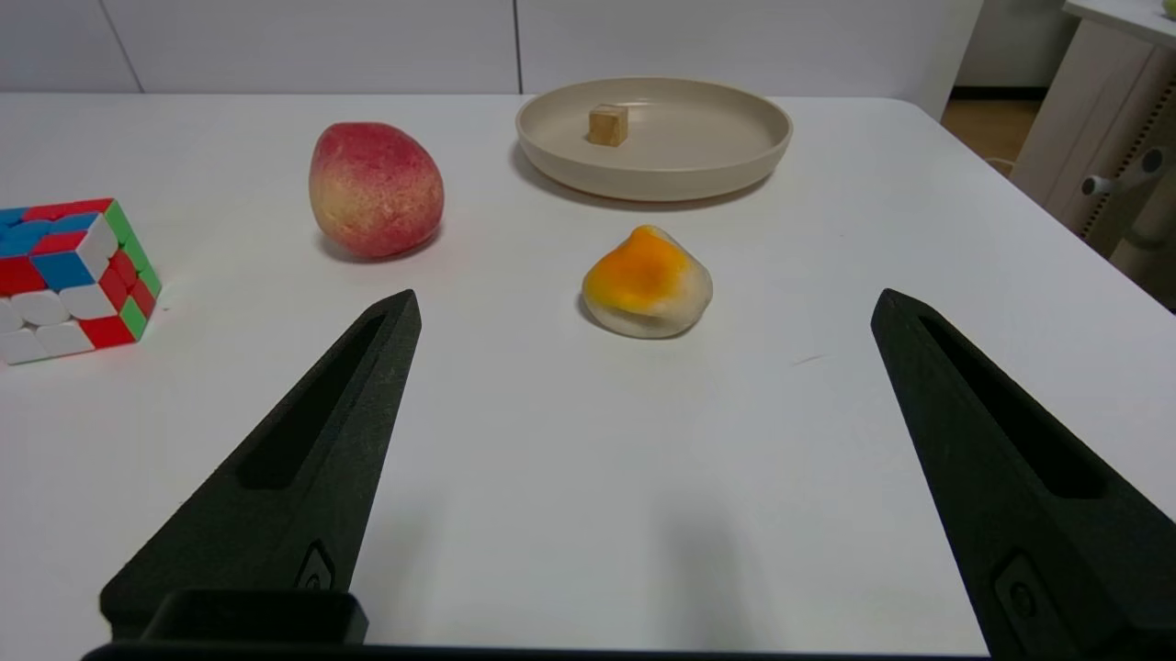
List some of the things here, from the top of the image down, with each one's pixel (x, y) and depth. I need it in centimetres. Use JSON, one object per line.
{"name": "small wooden cube", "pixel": [607, 123], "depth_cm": 47.8}
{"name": "beige plate", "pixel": [687, 140], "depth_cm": 50.6}
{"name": "red peach", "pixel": [375, 191], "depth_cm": 32.4}
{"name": "rubik's cube", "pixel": [75, 277], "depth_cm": 27.0}
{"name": "orange and white lump", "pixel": [650, 286], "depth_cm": 28.9}

